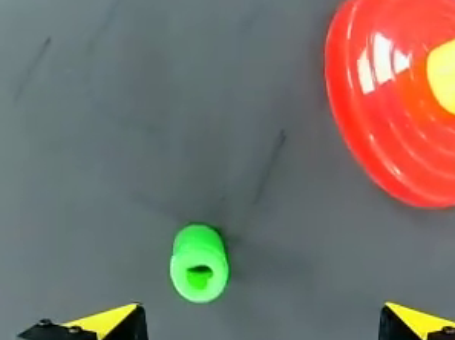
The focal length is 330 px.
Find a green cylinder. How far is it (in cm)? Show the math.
Pixel: (196, 264)
Opposite edges: (169, 264), (229, 264)
Size in the image = 229 − 169 = 60 px
Real size ≈ 2.4 cm
Distance = focal length × real size / size in the image = 330 × 2.4 / 60 = 13.2 cm
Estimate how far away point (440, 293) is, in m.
0.213
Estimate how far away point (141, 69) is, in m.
0.167
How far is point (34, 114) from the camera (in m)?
0.154
